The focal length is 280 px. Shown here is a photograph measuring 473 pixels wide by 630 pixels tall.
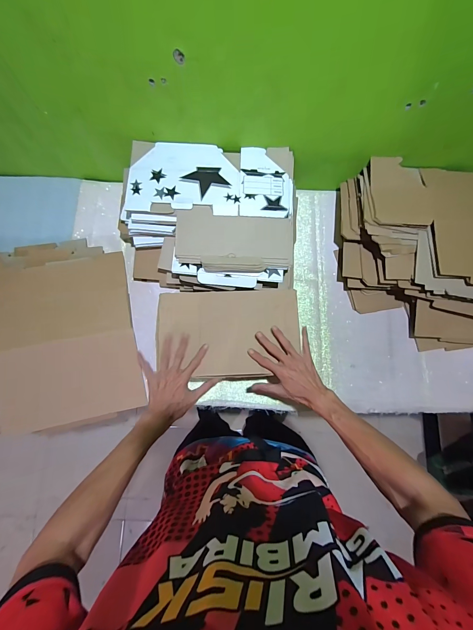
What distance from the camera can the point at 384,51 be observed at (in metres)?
0.488

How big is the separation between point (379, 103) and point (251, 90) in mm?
266

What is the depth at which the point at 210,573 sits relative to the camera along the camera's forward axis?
9.19 inches

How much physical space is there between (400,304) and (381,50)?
1.785 feet

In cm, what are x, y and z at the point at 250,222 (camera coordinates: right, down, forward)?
(3.2, -21.7, 65.8)

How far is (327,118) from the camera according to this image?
62.0 centimetres

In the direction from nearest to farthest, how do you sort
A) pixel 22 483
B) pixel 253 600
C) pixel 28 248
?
pixel 253 600
pixel 28 248
pixel 22 483

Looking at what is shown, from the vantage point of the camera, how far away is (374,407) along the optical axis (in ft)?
2.372

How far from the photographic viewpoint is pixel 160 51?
1.624 ft

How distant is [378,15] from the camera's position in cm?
44.2

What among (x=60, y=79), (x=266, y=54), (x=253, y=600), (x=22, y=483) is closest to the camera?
(x=253, y=600)

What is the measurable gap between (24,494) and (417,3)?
2.180 meters

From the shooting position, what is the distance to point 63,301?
0.759 m

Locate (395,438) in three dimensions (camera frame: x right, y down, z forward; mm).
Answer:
(784, 607, 1386)

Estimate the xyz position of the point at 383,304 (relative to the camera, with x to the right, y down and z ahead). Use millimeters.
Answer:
(396, -29, 758)

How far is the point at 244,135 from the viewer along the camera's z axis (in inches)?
26.28

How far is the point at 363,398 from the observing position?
723 mm

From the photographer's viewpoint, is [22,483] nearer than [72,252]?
No

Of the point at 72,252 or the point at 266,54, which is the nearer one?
the point at 266,54

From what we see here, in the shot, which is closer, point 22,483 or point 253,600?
point 253,600

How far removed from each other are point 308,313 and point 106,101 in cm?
67.6

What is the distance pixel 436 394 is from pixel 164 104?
3.080 feet

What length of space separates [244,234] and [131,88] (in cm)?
36.3
